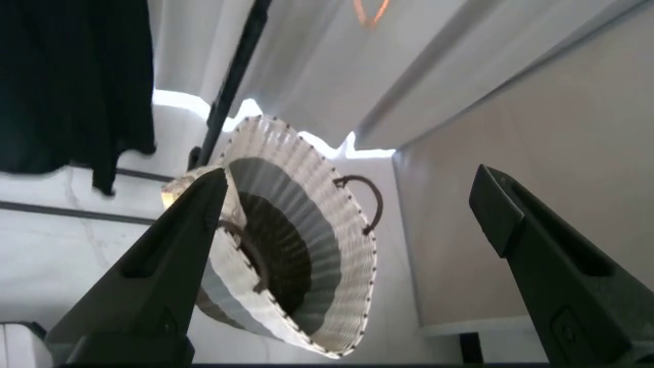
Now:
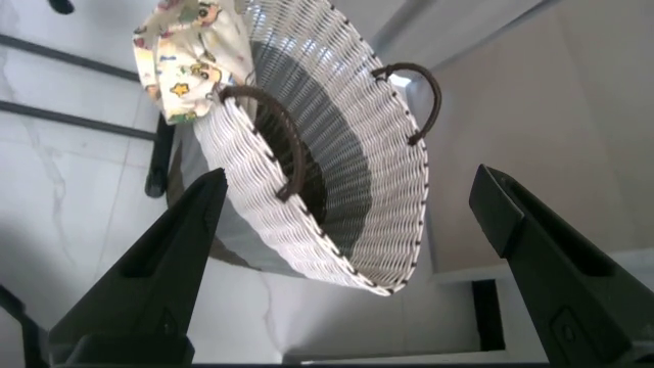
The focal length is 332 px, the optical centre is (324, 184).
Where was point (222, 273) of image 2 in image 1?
[228, 332]
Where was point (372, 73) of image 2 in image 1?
[333, 181]
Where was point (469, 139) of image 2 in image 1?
[444, 204]
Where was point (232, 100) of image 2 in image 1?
[222, 229]
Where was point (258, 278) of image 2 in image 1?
[258, 338]
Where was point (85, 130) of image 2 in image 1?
[125, 224]
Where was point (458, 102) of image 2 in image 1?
[434, 171]
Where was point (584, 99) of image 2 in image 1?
[531, 174]
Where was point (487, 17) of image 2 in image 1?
[451, 102]
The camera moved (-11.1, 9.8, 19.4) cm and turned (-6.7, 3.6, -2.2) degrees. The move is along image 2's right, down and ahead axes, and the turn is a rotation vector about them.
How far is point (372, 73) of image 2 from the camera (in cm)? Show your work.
Match in image 1: (333, 181)
Lens distortion: small
Without the rotation = (333, 181) rotated by (6.7, -3.6, 2.2) degrees = (313, 142)
Shift in y = 142 - 73 = 69 px
Pixels from centre = 142 - 184 = -42 px
Depth = (focal length × move down - pixels from centre × move ahead) / shift = (332 × 9.8 - (-42) × 19.4) / 69 = (3253.6 - (-814.8)) / 69 = 4068.4 / 69 = 59.0 cm
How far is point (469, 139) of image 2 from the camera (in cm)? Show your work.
Match in image 1: (444, 204)
Lens distortion: small
Without the rotation = (444, 204) rotated by (6.7, -3.6, 2.2) degrees = (421, 169)
Shift in x = 421 - 469 = -48 px
Pixels from centre = 421 - 324 = 97 px
Depth = (focal length × move right - pixels from centre × move ahead) / shift = (332 × (-11.1) - 97 × 19.4) / (-48) = (-3685.2 - 1881.8) / (-48) = -5567 / (-48) = 116.0 cm
